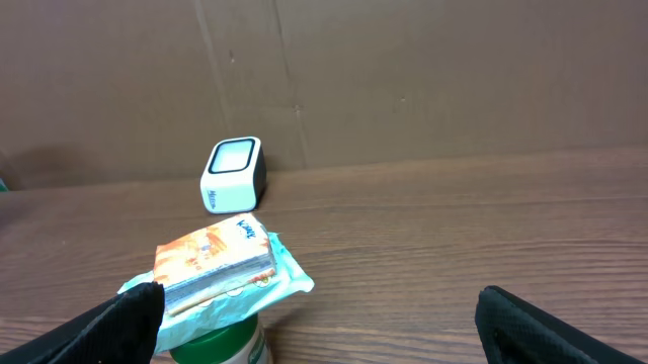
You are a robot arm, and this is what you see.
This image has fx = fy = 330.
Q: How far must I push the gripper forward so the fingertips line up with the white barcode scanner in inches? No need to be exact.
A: 15 inches
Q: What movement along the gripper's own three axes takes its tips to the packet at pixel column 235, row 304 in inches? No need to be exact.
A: 2 inches left, 3 inches down, 3 inches forward
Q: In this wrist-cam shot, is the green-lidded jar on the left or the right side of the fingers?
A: left
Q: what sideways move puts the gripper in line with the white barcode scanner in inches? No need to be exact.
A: 5 inches left
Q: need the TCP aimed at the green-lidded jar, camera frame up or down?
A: down
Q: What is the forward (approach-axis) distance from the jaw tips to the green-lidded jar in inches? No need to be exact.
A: 3 inches
